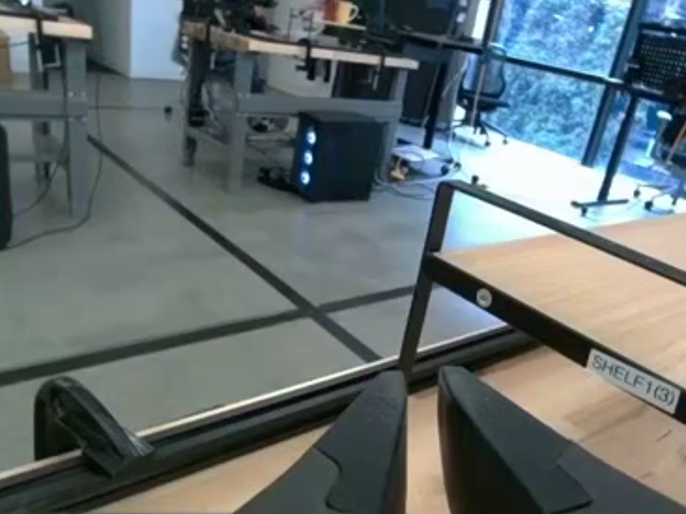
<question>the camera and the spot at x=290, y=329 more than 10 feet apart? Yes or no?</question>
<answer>no</answer>
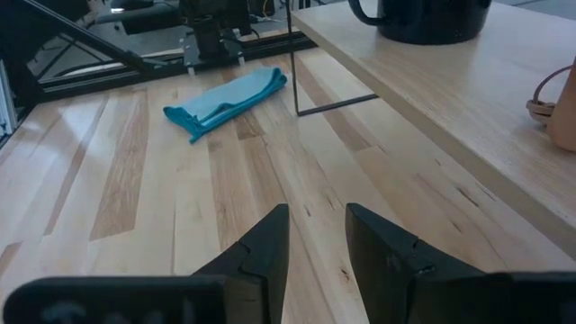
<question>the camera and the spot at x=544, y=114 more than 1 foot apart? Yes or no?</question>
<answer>no</answer>
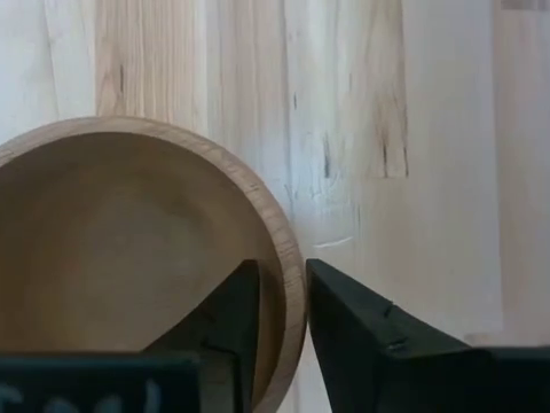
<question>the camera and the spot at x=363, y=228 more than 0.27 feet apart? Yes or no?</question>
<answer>yes</answer>
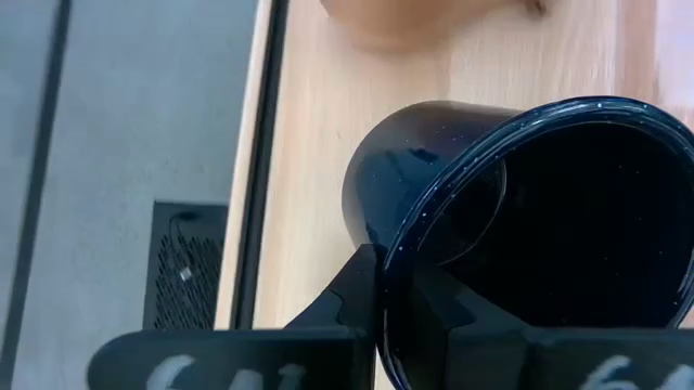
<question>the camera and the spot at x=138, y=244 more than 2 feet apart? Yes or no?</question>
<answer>yes</answer>
